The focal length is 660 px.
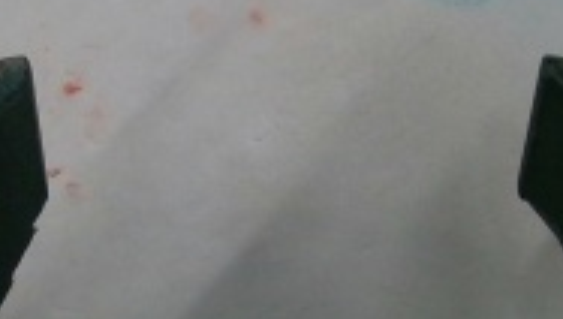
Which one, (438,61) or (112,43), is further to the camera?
(112,43)

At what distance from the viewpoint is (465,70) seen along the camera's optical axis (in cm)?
12.8

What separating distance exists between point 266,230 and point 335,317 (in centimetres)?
2.1

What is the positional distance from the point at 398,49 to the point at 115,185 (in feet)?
0.21

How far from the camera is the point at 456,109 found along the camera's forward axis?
0.412ft

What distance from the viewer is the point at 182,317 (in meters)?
0.12

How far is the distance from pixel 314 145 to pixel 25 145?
5.6 cm

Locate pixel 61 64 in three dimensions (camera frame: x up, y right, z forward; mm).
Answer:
(23, -52, 152)

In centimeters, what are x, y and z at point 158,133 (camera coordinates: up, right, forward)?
(0.5, -2.6, 13.8)

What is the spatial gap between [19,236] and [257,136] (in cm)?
5.4

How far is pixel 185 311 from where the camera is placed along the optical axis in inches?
4.74

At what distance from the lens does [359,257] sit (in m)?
0.12

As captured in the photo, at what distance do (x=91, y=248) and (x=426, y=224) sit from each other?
0.214ft

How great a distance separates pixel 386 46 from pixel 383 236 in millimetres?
40

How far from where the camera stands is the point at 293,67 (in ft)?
0.45

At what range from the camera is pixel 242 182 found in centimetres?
12.9

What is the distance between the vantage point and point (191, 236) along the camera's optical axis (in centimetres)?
12.6

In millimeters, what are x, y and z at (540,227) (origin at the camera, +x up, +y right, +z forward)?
(-11, 44, 113)

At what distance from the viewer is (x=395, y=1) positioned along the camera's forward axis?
139 millimetres

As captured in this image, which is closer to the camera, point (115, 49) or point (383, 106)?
point (383, 106)

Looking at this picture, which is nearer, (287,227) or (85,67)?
(287,227)
